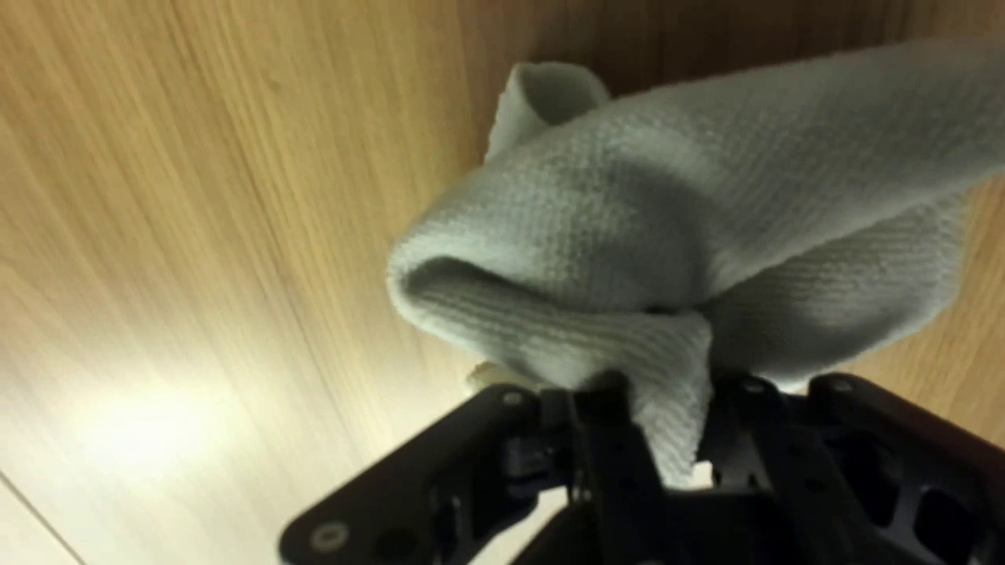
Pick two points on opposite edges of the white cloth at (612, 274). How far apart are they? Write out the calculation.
Real span ≈ 13.1 cm
Edge pixels: (388, 287), (961, 254)
Span in pixels = sqrt((961 - 388)^2 + (287 - 254)^2) = 574 px
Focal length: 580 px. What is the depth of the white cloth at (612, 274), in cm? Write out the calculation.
Distance = focal length * real span / span in pixels = 580 * 13.1 / 574 = 13.2 cm
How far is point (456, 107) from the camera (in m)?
0.164
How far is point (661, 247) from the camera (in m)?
0.122
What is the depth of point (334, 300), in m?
0.215
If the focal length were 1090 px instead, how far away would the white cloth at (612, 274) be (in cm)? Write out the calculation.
Distance = focal length * real span / span in pixels = 1090 * 13.1 / 574 = 24.9 cm
